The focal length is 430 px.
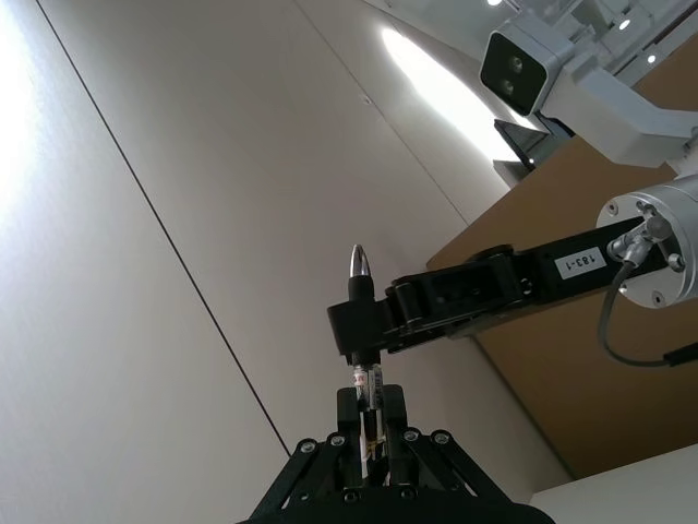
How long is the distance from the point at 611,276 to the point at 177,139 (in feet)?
2.541

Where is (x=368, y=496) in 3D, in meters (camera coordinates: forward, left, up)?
(0.116, -0.005, -0.065)

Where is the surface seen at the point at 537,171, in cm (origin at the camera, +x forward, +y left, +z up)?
(86.9, -37.8, 17.1)

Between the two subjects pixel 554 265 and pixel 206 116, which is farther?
pixel 206 116

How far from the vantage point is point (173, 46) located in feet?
3.142

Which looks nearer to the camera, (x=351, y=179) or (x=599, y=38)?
(x=351, y=179)

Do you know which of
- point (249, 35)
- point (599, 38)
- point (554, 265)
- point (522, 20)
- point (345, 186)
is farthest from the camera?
point (599, 38)

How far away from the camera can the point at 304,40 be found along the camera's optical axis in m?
1.431

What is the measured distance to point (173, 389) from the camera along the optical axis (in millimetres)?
537

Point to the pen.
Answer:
(361, 287)

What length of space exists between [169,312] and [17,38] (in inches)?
21.65

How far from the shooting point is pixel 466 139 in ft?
5.813

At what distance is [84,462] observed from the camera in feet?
1.436

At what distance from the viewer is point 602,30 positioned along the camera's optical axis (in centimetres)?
361.8

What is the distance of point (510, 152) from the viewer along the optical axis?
2063mm

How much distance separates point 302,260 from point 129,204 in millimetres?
304

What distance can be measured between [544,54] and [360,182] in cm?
87.8

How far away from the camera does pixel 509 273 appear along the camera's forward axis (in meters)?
0.169
